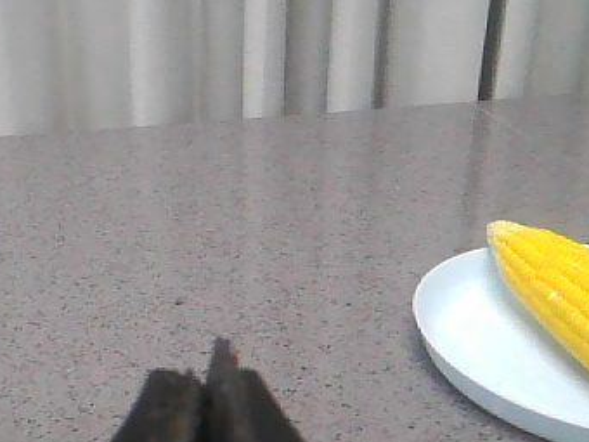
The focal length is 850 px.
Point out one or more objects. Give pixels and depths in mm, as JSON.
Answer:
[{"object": "plate", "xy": [485, 354], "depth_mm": 445}]

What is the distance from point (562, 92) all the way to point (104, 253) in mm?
566

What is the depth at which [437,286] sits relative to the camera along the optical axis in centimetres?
47.9

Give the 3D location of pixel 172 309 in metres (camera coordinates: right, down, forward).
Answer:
(-0.070, 0.051, 0.481)

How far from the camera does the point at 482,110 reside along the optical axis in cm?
85.6

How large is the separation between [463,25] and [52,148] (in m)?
0.414

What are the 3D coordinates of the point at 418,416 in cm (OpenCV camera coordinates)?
(5.7, 9.0, 39.9)

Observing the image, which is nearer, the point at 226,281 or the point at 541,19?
the point at 226,281

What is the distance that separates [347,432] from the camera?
386 millimetres

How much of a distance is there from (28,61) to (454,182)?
0.386m

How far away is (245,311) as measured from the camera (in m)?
0.482

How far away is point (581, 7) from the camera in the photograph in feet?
2.954

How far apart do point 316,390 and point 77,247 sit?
0.706ft

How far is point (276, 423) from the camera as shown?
0.102 meters

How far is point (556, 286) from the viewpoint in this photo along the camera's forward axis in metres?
0.444

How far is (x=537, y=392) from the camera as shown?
1.370 ft

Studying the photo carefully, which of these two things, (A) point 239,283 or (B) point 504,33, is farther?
(B) point 504,33

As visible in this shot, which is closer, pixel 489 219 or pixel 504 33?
pixel 489 219
